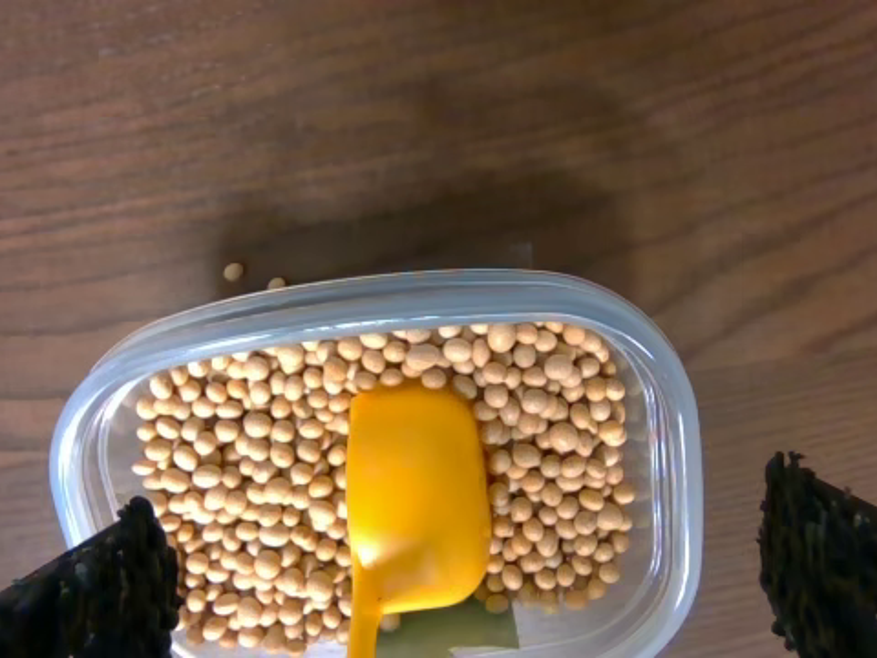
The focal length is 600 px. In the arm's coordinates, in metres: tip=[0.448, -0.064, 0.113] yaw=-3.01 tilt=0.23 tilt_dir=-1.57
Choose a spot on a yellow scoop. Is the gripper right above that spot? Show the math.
Yellow scoop: at (419, 505)
Going straight down, the gripper lands at: (437, 411)
Error right in the image ≈ -0.005 m
Error up in the image ≈ -0.023 m
Image right, in the arm's axes = (cos(yaw), sin(yaw)) = (cos(-3.01), sin(-3.01)) = (-0.991, -0.131)
Image up, in the arm's axes = (-sin(yaw), cos(yaw)) = (0.131, -0.991)
Move = error right × image right + error up × image up = -0.005 × (-0.991, -0.131) + (-0.023) × (0.131, -0.991) = (0.002, 0.023) m
Goal = tip + move = (0.448, -0.064) + (0.002, 0.023) = (0.450, -0.041) m
Distance to move = √(0.002² + 0.023²) = 0.023 m
Lined up (within 0.02 m)? 0.023 ≥ 0.02, so no
